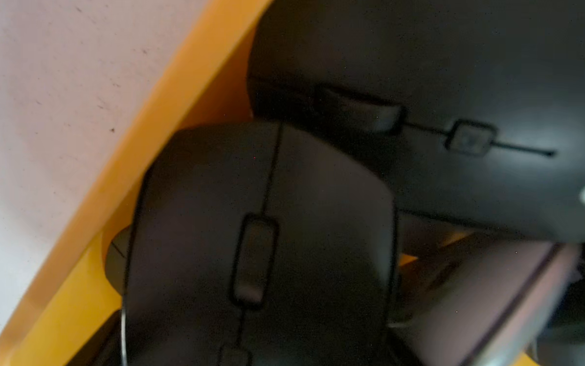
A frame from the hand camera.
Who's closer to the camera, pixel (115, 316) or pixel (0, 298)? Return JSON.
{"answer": "pixel (115, 316)"}

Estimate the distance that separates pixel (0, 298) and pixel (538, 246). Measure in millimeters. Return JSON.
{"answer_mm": 254}

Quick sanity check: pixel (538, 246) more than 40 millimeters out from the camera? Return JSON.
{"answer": true}

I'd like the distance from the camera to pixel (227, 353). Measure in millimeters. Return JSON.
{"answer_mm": 75}

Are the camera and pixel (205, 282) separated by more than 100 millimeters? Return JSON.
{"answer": false}

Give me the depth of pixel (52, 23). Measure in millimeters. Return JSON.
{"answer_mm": 92}

